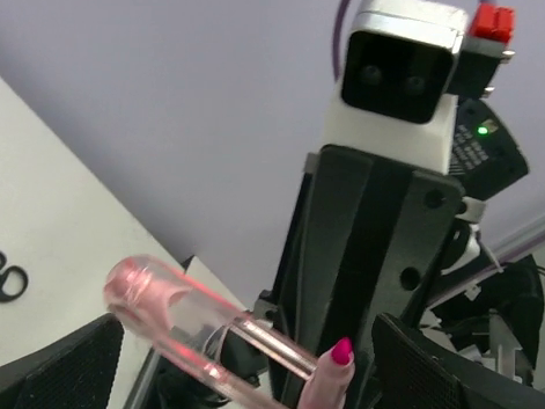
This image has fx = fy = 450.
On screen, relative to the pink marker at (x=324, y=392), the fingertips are higher.
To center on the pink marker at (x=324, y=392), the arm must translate right.
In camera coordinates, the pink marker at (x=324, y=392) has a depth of 0.136 m.
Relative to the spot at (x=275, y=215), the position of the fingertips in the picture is lower.
